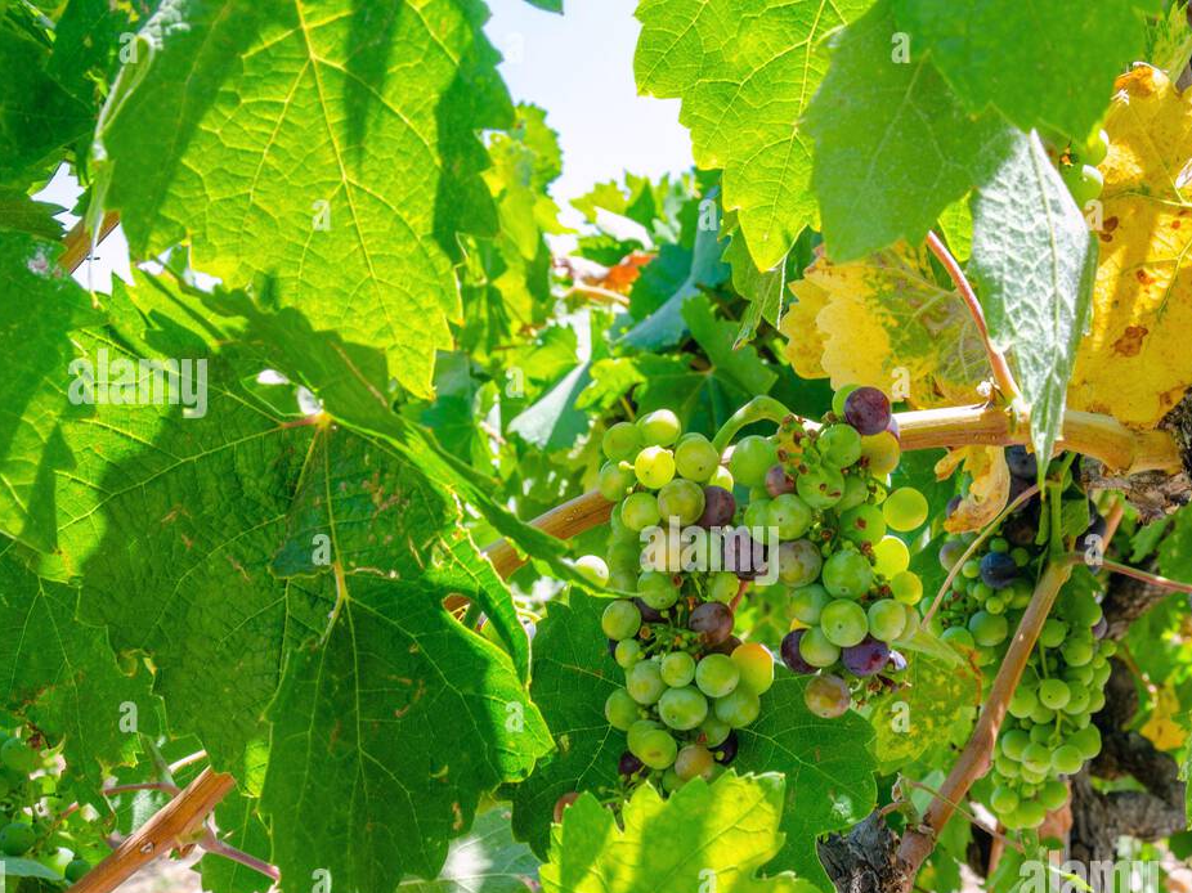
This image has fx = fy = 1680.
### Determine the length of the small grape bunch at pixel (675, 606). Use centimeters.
12 cm

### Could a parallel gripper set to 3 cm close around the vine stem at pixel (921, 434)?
Yes

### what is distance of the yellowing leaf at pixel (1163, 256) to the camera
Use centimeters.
61 cm

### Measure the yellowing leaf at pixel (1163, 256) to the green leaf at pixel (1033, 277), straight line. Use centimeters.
13 cm

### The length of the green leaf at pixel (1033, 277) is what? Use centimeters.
10 cm

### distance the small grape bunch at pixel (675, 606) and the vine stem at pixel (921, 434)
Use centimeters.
10 cm

